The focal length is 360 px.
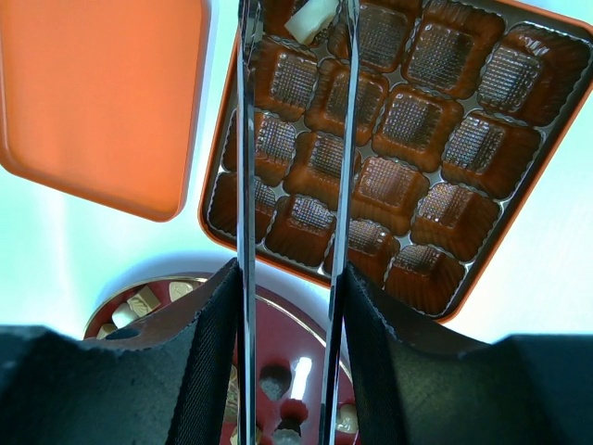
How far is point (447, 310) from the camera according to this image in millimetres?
231

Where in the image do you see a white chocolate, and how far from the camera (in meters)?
[309,20], 0.207 meters

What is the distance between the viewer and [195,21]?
0.257 m

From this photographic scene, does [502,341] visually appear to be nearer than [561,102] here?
Yes

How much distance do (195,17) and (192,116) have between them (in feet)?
0.225

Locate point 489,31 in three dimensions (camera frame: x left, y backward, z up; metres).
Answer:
(-0.106, -0.199, 0.106)

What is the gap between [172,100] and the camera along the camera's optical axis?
0.281 m

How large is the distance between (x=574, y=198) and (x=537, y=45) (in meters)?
0.106

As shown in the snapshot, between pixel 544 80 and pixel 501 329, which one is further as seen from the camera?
pixel 501 329

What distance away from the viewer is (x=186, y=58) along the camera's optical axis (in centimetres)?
26.8

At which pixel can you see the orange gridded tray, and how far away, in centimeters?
[408, 120], 24.4 centimeters

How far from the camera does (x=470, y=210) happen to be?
24.6 cm

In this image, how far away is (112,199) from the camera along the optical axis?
1.066ft

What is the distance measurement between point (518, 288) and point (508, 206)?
10.1cm

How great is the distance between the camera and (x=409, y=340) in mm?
69

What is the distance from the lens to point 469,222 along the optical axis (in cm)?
24.2

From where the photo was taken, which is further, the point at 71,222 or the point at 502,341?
the point at 71,222

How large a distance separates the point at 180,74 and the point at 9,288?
0.317 meters

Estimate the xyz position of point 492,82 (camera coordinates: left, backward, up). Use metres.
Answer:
(-0.122, -0.226, 0.087)
